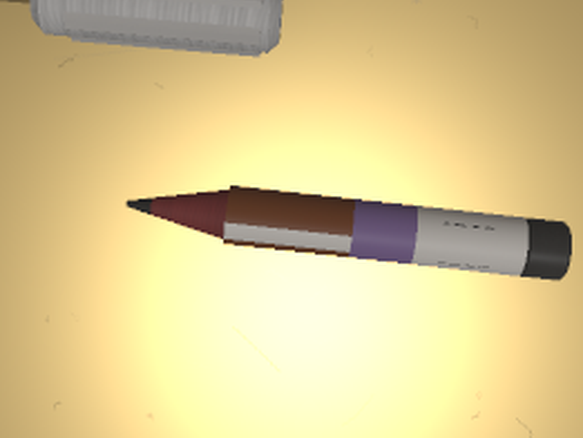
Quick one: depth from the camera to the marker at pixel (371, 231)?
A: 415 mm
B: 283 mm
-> B
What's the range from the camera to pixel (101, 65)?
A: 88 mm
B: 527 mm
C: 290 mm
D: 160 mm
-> C
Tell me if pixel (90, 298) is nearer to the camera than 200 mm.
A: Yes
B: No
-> B
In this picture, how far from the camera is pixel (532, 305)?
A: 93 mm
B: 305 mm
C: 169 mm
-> B
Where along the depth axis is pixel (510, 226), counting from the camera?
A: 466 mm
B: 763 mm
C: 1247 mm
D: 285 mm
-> D
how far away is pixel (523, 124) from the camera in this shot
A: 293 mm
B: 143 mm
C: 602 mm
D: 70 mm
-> A
